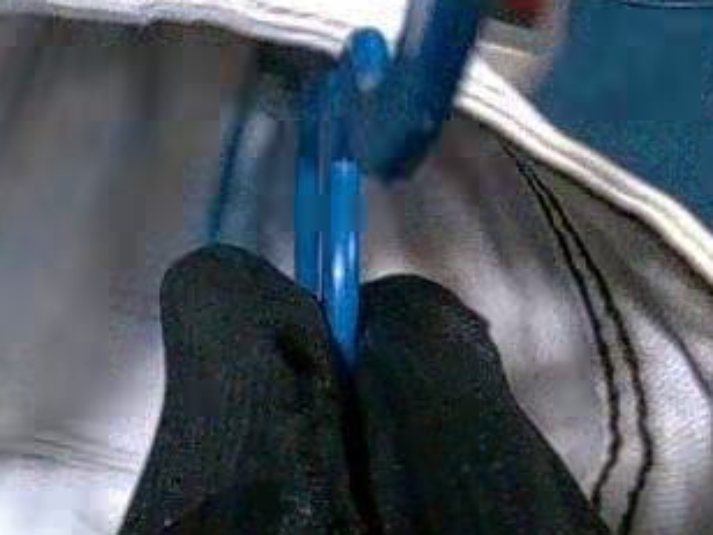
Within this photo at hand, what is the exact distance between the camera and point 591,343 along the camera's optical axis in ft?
0.413

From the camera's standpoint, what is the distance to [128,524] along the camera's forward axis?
0.064m

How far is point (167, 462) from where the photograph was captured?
0.214ft

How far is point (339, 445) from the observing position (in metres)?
0.069

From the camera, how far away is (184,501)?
6.1cm

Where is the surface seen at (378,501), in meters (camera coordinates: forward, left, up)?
(0.067, -0.001, -0.016)

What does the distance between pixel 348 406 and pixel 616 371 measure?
2.31 inches

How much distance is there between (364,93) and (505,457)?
32 mm

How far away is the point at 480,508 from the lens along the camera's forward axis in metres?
0.064

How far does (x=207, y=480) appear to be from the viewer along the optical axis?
62 millimetres

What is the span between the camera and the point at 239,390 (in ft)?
0.229

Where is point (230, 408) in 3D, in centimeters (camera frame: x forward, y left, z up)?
(6.8, 0.9, -1.0)

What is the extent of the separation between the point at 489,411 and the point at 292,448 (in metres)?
0.016
